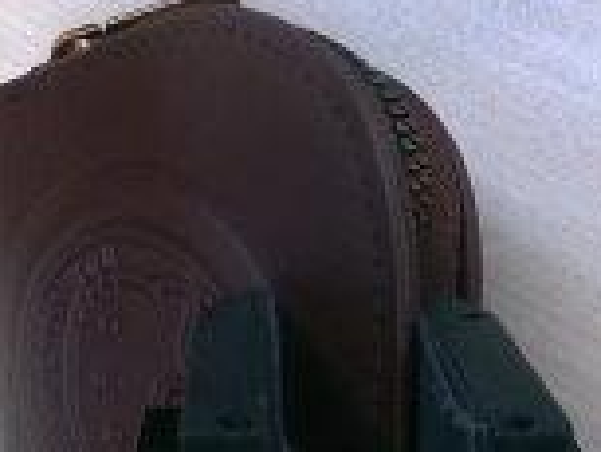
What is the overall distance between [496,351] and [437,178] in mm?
26

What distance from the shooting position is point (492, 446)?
0.235 ft

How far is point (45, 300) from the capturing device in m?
0.132

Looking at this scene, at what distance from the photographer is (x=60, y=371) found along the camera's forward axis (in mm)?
130

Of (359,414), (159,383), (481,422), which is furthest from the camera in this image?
(159,383)

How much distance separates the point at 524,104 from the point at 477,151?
0.011 meters

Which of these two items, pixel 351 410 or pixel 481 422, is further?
pixel 351 410

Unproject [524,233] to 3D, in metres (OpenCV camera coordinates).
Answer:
(0.038, 0.002, 0.147)

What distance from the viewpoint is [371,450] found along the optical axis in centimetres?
9.3

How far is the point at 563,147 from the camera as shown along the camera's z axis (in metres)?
0.145

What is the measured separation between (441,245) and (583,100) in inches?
2.15

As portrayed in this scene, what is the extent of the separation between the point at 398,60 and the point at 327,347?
0.069 metres

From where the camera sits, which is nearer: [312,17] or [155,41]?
[155,41]

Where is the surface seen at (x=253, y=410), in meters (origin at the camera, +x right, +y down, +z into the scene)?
(-0.004, 0.017, 0.076)

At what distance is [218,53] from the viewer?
107 millimetres

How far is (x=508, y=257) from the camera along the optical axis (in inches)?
5.81

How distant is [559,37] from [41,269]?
9.2cm

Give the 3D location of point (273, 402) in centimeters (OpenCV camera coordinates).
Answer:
(-0.3, 1.6, 7.8)

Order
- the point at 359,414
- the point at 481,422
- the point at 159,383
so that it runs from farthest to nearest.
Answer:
1. the point at 159,383
2. the point at 359,414
3. the point at 481,422

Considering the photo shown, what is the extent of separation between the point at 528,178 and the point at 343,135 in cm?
5.9

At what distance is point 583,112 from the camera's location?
0.145m

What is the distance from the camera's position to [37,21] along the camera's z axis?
0.165m

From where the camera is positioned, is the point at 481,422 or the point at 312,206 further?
the point at 312,206
